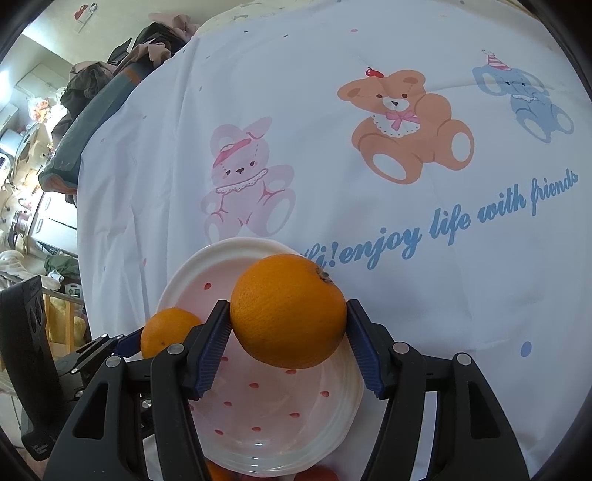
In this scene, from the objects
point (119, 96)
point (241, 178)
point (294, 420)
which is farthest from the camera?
point (119, 96)

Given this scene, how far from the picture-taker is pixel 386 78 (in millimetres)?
167

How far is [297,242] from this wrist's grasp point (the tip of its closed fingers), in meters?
0.061

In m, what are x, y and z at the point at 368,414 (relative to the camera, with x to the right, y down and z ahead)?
(0.053, 0.109, 0.112)

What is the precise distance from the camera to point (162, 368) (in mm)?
61

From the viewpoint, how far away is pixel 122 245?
0.923 feet

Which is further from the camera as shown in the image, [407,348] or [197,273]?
[197,273]

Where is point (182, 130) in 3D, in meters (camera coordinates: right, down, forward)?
(-0.158, -0.176, 0.288)

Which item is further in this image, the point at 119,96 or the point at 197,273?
the point at 119,96

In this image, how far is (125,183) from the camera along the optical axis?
1.070 ft

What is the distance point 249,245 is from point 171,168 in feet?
0.648

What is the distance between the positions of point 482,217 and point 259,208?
0.181 m

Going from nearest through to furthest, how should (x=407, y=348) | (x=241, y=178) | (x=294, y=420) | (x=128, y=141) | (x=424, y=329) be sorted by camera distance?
(x=407, y=348) → (x=424, y=329) → (x=294, y=420) → (x=241, y=178) → (x=128, y=141)

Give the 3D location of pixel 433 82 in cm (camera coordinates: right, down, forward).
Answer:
(14.2, -15.8, 14.2)

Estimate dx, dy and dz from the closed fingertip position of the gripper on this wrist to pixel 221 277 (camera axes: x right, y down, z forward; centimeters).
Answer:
(-6.0, -0.9, 6.8)

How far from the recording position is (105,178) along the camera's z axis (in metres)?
0.314

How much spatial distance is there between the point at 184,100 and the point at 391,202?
375 millimetres

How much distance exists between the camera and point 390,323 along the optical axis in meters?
0.126

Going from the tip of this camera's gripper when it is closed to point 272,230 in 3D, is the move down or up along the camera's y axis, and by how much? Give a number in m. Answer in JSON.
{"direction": "up", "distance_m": 0.050}

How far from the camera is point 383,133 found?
0.158 meters

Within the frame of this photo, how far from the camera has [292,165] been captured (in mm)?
195

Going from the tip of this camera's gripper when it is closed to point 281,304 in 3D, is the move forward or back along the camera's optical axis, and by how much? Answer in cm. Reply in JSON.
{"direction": "back", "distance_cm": 3.3}

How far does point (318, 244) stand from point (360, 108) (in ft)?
0.435

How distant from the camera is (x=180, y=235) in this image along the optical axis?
0.777 feet

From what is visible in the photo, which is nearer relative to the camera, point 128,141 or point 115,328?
point 115,328

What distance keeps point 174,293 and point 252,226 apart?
0.102 meters

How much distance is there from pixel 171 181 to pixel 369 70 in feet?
0.912
